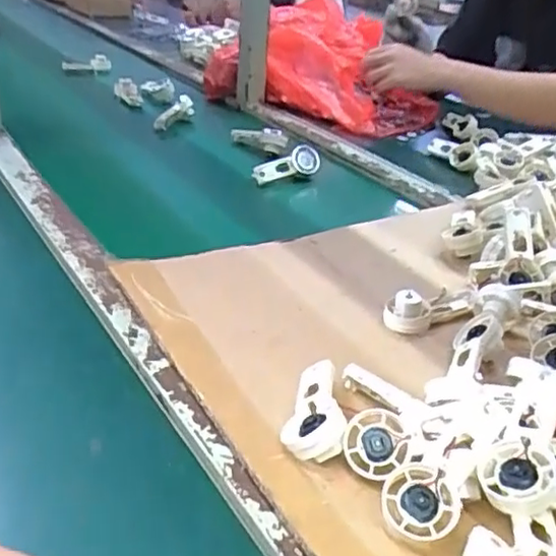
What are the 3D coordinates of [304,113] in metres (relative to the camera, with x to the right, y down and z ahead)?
(0.045, -0.281, 1.125)

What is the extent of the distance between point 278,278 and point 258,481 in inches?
9.72

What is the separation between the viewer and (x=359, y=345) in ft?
1.794

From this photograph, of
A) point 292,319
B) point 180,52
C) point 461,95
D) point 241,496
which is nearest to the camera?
point 241,496

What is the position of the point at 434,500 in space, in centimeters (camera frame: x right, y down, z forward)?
(8.3, 11.8, 35.5)

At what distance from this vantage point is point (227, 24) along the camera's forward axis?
4.904ft

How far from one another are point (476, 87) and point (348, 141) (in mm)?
276

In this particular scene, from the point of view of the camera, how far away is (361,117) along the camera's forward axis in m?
1.046

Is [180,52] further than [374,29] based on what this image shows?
Yes

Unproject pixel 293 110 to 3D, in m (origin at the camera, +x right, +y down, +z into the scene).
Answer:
(0.026, -0.286, 1.126)

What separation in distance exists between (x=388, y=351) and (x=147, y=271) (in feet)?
0.742

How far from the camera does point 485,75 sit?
1100 millimetres

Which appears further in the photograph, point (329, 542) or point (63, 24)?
point (63, 24)

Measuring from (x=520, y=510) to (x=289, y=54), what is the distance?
3.220 ft

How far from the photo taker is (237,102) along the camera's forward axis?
1.166 metres

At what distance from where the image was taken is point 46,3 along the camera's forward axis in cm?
195.9

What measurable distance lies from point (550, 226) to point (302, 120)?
1.803 ft

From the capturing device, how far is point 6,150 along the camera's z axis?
87.6 cm

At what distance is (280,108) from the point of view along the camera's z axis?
115.1cm

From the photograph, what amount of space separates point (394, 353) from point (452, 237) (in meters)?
0.176

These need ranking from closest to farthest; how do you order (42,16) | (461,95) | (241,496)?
(241,496) < (461,95) < (42,16)

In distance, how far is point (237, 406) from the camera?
1.477 feet

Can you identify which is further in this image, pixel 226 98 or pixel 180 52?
pixel 180 52
